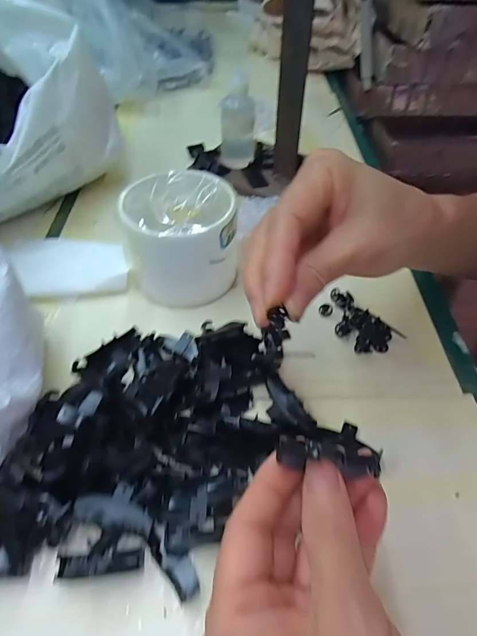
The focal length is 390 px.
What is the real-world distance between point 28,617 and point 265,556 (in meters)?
0.126

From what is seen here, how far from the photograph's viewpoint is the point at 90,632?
181mm

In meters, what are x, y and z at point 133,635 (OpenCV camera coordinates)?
(-0.049, 0.149, 0.181)

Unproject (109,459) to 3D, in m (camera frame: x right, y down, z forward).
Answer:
(-0.070, 0.077, 0.210)

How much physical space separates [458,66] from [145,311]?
0.608m

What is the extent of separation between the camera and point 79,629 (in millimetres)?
182

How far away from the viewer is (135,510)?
0.192 m

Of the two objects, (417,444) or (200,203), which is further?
(200,203)

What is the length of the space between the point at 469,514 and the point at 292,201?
0.639 ft

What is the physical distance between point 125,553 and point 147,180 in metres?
0.245

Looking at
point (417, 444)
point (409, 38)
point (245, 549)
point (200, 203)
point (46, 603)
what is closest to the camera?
point (245, 549)

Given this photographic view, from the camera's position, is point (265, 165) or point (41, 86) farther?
point (265, 165)

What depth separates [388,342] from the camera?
11.36 inches

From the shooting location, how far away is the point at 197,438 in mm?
221

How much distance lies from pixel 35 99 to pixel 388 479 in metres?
0.370

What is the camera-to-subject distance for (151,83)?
551mm

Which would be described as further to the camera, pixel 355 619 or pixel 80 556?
pixel 80 556

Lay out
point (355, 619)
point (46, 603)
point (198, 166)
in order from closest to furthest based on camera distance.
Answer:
point (355, 619) → point (46, 603) → point (198, 166)

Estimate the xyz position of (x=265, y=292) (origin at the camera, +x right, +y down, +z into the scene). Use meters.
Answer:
(0.012, -0.011, 0.172)

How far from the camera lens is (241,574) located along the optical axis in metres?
0.139

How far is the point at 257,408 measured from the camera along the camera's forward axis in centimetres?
25.4

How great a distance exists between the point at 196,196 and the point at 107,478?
200 millimetres

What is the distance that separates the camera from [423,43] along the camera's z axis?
531 millimetres
